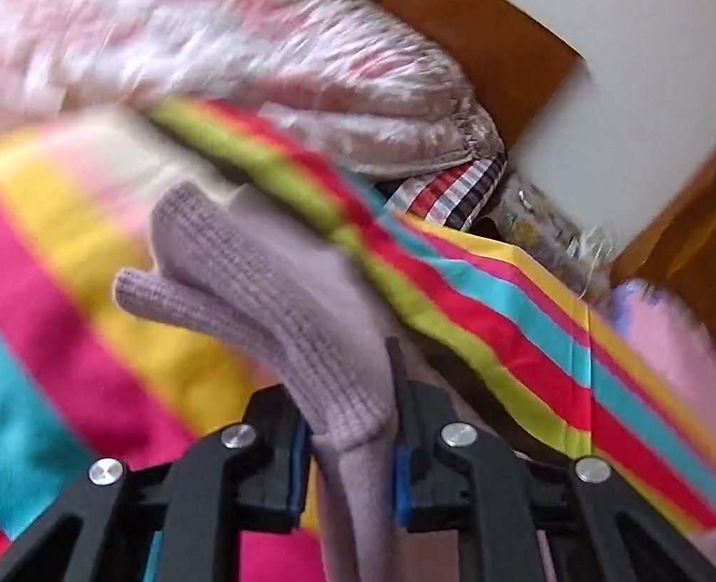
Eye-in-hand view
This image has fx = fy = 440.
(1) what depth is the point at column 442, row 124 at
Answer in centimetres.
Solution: About 115.9 centimetres.
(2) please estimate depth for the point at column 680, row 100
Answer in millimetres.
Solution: That's 1123 millimetres.
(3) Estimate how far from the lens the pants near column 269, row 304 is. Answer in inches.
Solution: 3.8 inches, roughly.
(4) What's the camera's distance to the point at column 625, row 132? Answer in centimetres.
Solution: About 127.4 centimetres.
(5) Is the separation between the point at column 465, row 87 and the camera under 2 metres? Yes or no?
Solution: yes
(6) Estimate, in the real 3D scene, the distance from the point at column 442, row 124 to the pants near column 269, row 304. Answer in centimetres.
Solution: 118.9 centimetres or so.
